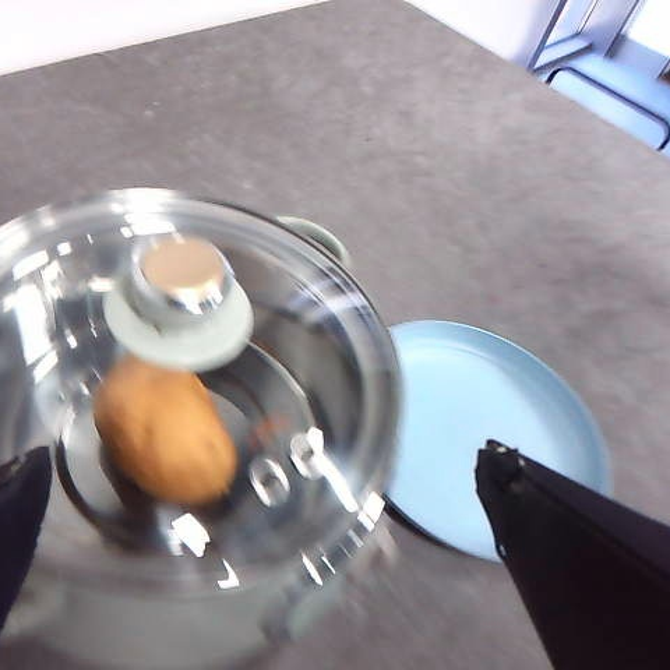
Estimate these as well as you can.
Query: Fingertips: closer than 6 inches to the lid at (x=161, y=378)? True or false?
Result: False.
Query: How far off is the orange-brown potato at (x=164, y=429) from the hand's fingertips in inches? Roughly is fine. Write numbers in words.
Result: Nine inches.
